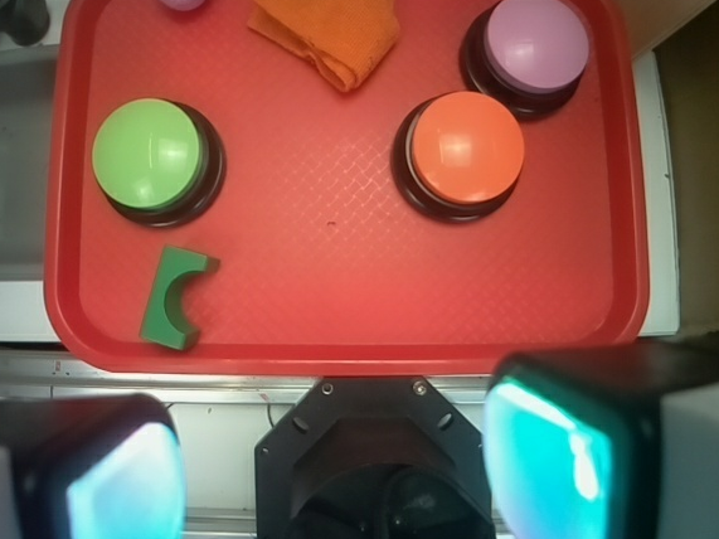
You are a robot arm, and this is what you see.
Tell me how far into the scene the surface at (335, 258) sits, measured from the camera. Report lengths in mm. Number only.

278

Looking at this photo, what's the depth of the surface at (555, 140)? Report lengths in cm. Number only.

29.3

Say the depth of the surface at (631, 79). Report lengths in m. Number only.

0.287

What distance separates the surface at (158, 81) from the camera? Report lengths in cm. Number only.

27.9

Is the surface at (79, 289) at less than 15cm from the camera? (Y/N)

N

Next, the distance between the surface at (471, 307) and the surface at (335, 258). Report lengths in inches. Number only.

3.8

